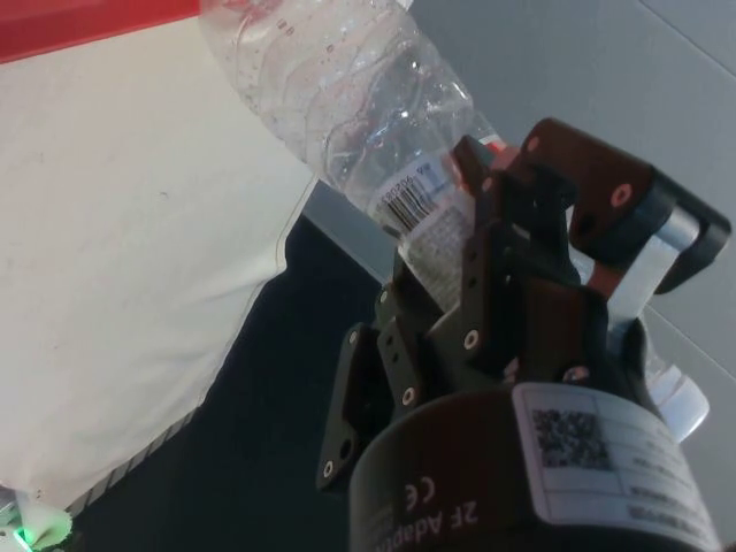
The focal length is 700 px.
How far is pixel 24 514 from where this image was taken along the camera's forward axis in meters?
0.729

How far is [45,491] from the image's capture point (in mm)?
821

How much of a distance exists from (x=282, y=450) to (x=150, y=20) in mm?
965

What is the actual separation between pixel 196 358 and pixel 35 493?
24.3 centimetres

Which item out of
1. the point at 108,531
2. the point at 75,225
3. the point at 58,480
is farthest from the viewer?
the point at 108,531

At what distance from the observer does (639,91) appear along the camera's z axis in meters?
1.095

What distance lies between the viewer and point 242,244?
0.756 metres

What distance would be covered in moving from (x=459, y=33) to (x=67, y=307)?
90.3cm

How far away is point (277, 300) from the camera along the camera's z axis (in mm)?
1350

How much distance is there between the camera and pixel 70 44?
1.044 feet

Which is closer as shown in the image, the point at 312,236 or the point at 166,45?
the point at 166,45

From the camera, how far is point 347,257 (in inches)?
57.62

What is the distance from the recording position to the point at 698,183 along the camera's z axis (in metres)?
1.115

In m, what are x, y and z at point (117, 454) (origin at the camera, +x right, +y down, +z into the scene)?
(-0.344, 0.226, 0.960)

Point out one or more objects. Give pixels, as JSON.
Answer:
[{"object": "label", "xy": [429, 219]}]

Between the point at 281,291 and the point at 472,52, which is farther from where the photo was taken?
the point at 281,291

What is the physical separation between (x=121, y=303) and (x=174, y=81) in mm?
245

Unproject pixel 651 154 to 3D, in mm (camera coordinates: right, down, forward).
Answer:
(452, -216, 1133)
